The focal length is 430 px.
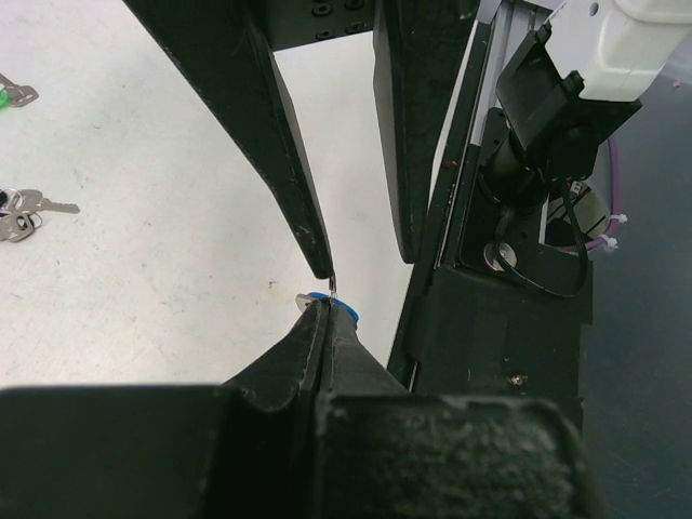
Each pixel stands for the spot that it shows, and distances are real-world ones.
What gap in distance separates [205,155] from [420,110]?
0.327 metres

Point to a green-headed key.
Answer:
(3,95)

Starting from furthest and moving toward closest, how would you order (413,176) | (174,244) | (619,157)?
(619,157) → (174,244) → (413,176)

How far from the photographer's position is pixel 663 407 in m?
0.340

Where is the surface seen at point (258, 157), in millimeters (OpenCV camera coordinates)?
(-21, -26, 105)

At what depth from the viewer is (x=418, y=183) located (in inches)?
4.59

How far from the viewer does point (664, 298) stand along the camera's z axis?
385 mm

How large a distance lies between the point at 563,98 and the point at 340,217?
0.192 meters

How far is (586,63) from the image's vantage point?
250mm

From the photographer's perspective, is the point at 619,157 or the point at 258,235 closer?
the point at 258,235

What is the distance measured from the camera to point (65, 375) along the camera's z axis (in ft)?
0.968

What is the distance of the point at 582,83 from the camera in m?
0.254

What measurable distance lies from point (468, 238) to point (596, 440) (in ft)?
0.612

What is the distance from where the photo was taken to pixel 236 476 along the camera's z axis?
42 millimetres

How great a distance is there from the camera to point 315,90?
43.8cm

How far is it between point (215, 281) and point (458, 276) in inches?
8.01

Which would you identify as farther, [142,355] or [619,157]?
[619,157]

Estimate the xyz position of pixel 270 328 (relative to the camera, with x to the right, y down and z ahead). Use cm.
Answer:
(-5.6, 4.9, 32.8)
